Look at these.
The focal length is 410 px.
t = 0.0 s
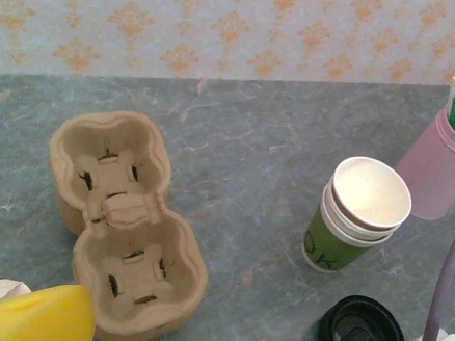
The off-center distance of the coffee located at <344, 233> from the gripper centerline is 0.06 m right.
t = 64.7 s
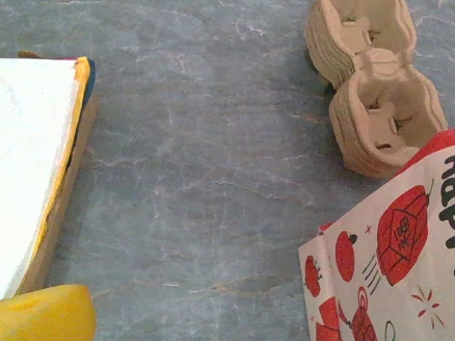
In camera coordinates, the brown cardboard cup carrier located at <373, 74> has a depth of 0.41 m.
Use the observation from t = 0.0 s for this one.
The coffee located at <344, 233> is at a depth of 0.42 m.
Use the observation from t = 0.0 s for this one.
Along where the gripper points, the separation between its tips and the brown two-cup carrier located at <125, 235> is 0.24 m.
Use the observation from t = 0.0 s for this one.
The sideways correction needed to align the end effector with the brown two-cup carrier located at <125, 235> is 0.15 m left.
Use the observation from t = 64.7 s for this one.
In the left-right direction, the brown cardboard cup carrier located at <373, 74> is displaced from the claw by 0.08 m right.
